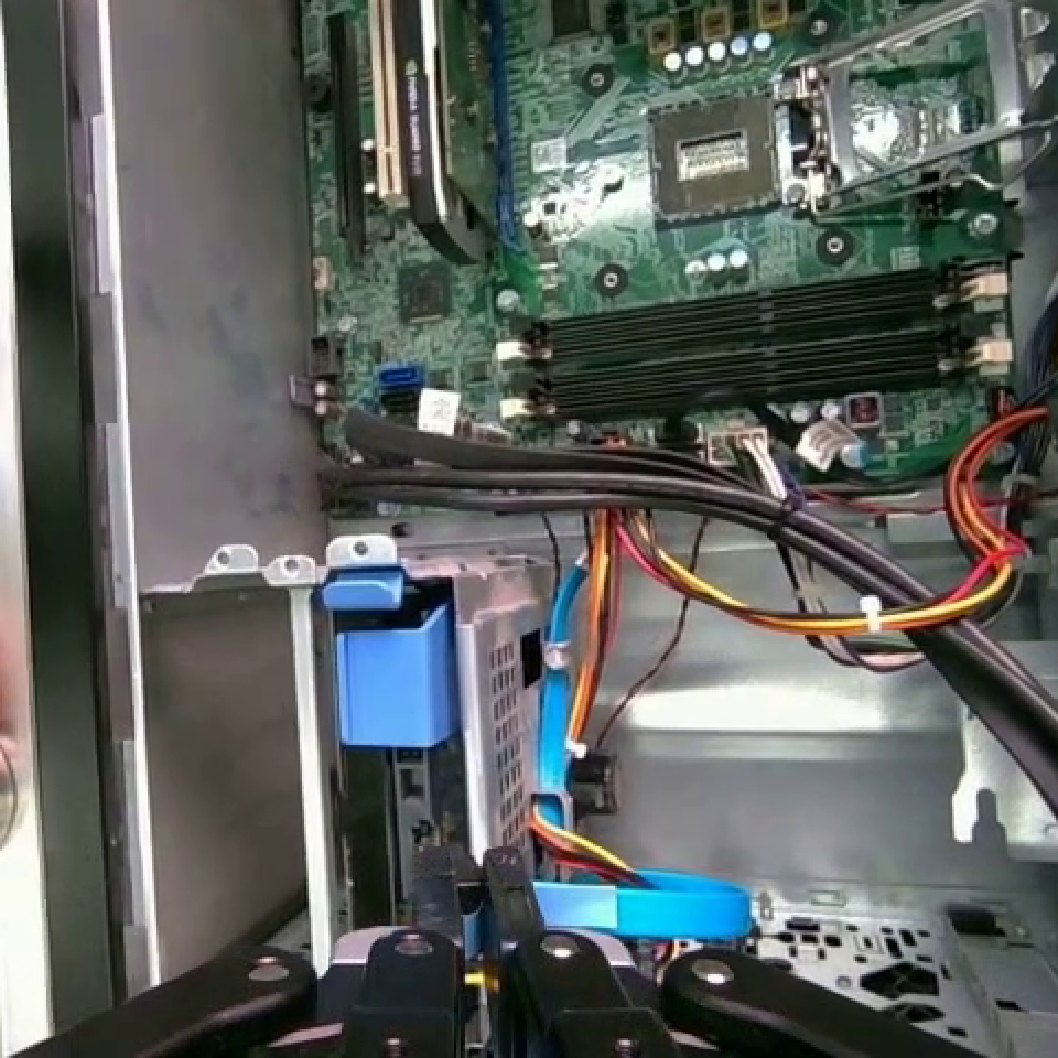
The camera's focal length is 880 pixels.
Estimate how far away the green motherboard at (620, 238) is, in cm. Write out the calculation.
Real size: about 24.5 cm
Endpoints: (314, 238), (1006, 238)
Apparent size = 1006 - 314 = 692 px
Distance = focal length * real size / apparent size = 880 * 24.5 / 692 = 31.2 cm
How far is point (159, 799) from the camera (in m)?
0.245
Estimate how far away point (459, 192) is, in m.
0.281
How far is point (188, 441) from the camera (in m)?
0.278
